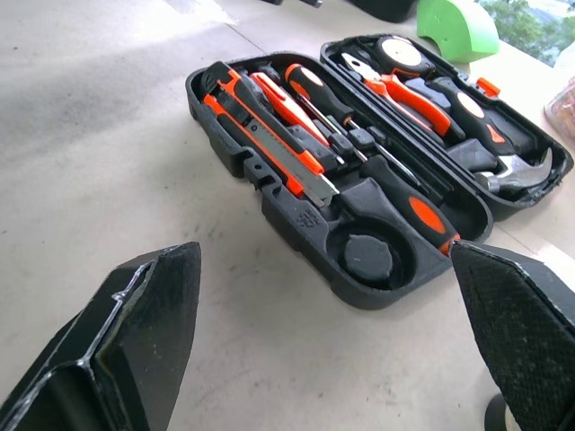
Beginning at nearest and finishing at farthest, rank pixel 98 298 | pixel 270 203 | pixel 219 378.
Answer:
pixel 98 298 → pixel 219 378 → pixel 270 203

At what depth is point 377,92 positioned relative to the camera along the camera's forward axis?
0.34m

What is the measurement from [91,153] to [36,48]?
0.15 m

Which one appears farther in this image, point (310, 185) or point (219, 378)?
point (310, 185)

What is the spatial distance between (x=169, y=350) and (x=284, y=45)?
1.307 ft

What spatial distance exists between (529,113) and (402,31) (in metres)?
0.20

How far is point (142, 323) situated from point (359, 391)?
0.538ft

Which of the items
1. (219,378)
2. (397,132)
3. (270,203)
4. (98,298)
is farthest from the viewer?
(397,132)

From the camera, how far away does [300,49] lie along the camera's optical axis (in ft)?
1.32

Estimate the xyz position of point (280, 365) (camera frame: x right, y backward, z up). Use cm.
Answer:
(-0.1, -19.4, -8.2)

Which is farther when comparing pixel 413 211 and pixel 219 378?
pixel 413 211

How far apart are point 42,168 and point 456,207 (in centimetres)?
30.3

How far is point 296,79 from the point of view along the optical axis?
330mm

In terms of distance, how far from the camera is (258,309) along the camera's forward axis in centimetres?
21.1

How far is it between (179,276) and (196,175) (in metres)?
0.19

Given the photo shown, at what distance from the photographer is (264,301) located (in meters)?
0.21

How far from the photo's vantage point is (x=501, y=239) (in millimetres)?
277

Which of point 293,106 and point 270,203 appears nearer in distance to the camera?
point 270,203

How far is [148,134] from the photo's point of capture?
281 millimetres

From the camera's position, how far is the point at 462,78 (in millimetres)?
374

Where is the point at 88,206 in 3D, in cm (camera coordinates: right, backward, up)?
(-12.8, -23.2, 0.7)

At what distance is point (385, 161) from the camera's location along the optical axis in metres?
0.27

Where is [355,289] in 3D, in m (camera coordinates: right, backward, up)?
(0.044, -0.210, -0.043)
